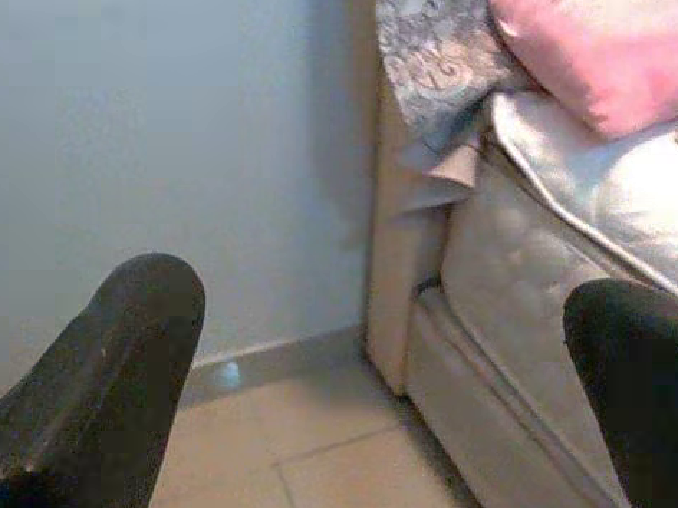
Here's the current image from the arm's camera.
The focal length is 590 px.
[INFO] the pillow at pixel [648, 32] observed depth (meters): 0.589
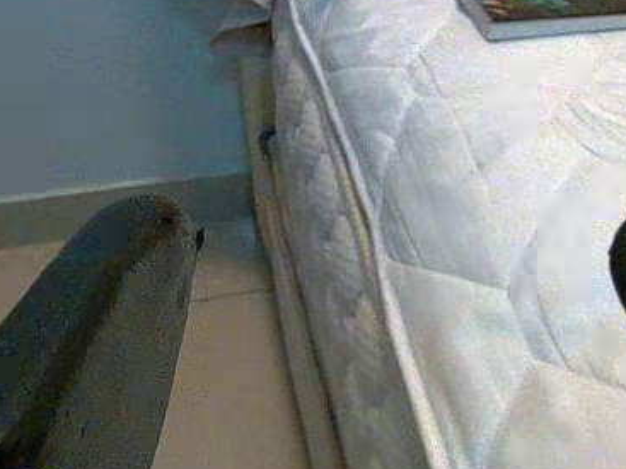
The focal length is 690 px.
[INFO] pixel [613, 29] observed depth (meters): 0.438
